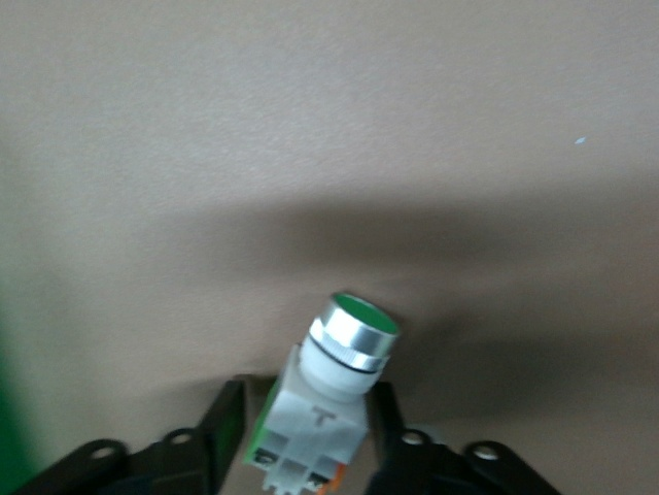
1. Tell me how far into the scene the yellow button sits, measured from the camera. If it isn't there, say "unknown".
unknown
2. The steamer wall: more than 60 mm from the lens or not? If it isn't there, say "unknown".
unknown
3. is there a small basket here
nope
